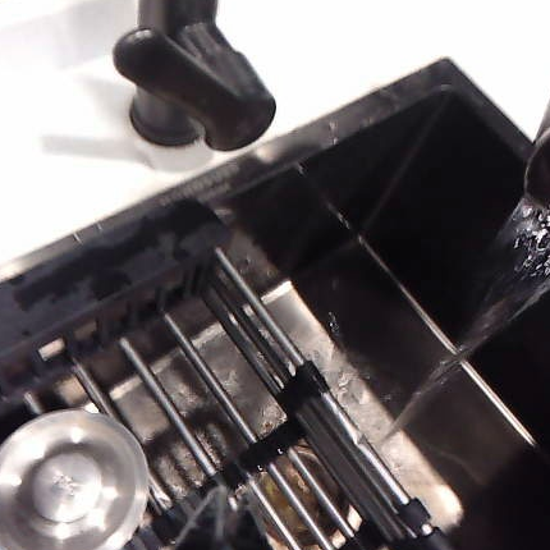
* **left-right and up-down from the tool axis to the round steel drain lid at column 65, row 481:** Left by 113 mm, down by 169 mm
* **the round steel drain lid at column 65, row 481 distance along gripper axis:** 158 mm
